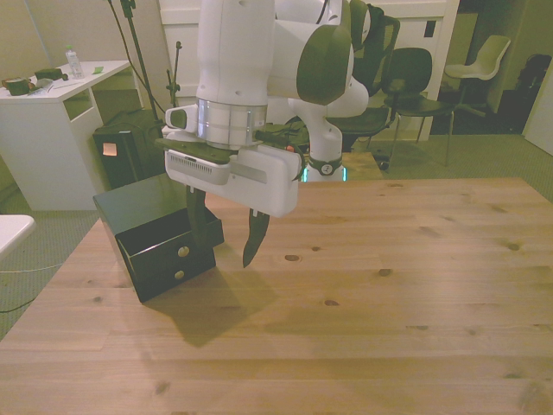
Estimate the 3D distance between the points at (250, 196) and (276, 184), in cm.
4.3
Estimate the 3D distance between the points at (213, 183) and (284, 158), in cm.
11.1
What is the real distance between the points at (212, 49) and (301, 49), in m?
0.12
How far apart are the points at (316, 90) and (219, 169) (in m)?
0.16
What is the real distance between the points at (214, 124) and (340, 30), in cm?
19.3
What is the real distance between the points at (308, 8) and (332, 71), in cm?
21.6
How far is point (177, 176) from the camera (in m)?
0.47
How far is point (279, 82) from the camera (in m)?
0.43
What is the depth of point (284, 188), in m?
0.39
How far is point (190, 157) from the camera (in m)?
0.45
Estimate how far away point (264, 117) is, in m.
0.40
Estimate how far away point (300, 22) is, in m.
0.42
